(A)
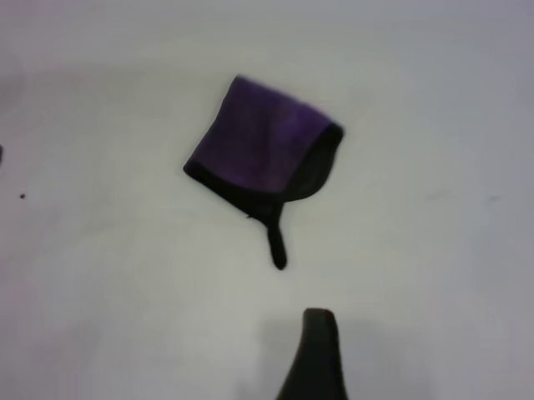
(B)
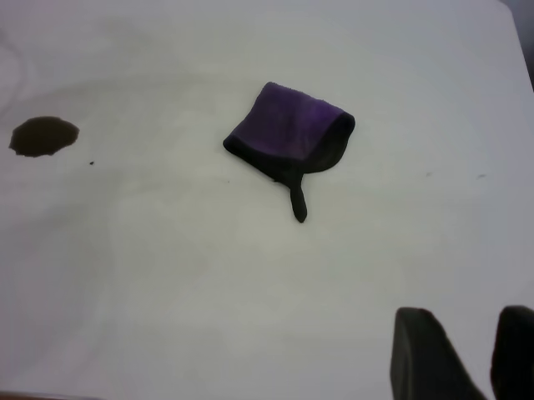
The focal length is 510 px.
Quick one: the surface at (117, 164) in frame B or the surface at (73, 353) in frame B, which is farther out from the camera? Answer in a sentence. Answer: Between the surface at (117, 164) in frame B and the surface at (73, 353) in frame B, the one that lies farther from the camera is the surface at (117, 164) in frame B.
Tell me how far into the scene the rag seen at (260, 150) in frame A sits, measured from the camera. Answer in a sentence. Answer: The range from the camera to the rag seen at (260, 150) in frame A is 471 millimeters.
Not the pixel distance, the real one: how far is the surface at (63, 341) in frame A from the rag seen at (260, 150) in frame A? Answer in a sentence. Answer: In the real scene, the surface at (63, 341) in frame A and the rag seen at (260, 150) in frame A are separated by 236 millimeters, point to point.
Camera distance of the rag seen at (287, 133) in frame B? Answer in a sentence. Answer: Relative to the camera, the rag seen at (287, 133) in frame B sits at a depth of 576 millimeters.
